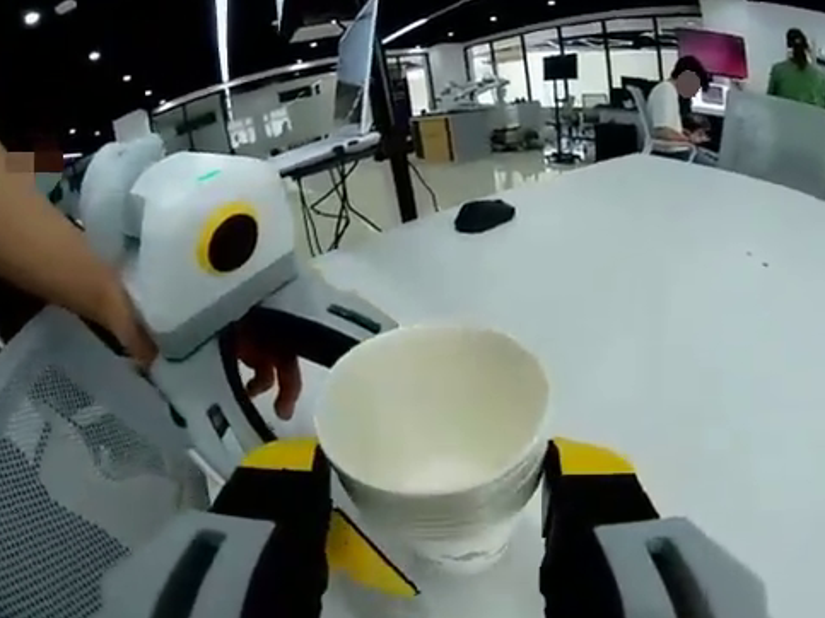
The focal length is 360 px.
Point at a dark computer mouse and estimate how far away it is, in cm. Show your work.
Location: (479, 214)
Endpoints: (456, 216), (513, 216)
Span in the image = 513 - 456 = 57 px
Physical span ≈ 8.8 cm
Depth = focal length * physical span / span in the image = 360 * 8.8 / 57 = 55.6 cm
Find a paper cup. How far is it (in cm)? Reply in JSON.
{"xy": [429, 419], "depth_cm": 11.9}
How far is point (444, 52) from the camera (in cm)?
524.6
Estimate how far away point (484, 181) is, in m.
3.966
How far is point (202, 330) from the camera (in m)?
0.124
